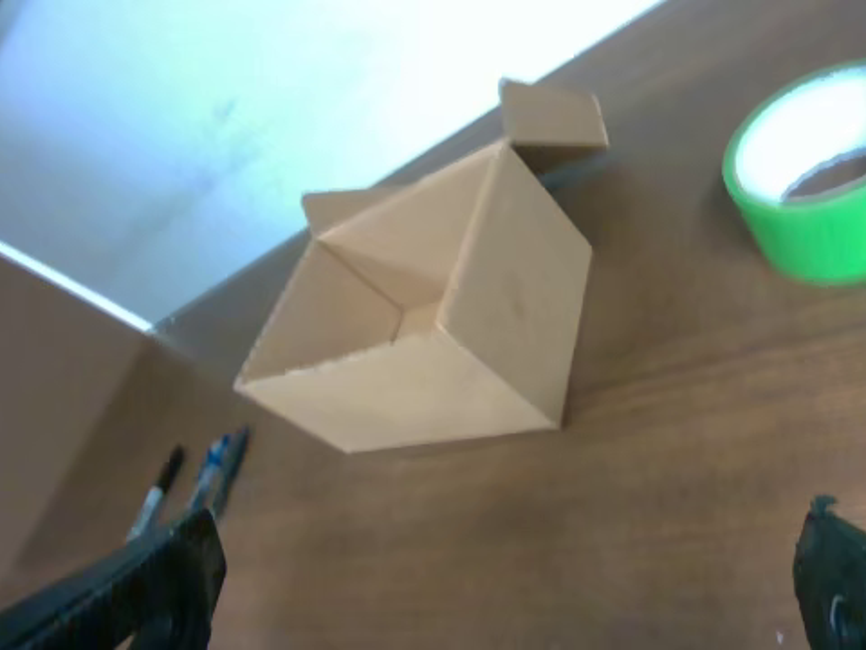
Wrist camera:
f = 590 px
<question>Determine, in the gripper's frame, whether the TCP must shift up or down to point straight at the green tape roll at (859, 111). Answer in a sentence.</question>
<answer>Move up.</answer>
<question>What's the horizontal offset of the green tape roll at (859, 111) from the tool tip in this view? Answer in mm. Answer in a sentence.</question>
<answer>My estimate is 167 mm to the right.</answer>
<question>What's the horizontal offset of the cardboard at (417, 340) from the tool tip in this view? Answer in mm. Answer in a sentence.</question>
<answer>My estimate is 45 mm to the left.</answer>
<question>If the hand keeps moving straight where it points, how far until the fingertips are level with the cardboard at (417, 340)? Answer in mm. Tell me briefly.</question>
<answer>About 174 mm.</answer>
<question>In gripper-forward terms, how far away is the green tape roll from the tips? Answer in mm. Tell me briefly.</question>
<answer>226 mm in the pointing direction.</answer>
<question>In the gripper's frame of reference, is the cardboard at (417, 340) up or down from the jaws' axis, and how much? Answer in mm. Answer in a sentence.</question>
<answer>Move 50 mm down.</answer>
